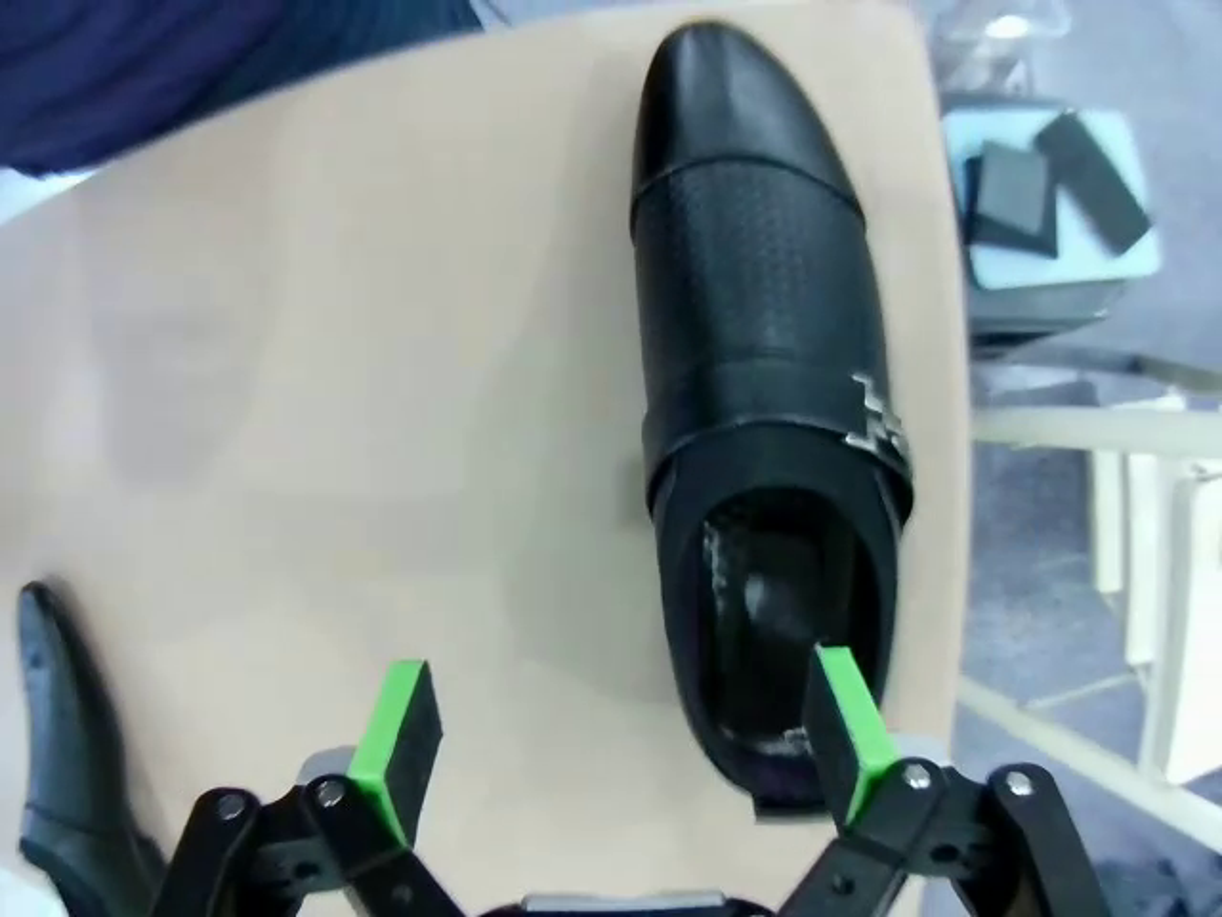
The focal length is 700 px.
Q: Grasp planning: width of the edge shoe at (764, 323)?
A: 7.4cm
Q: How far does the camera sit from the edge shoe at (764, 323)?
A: 19.1cm
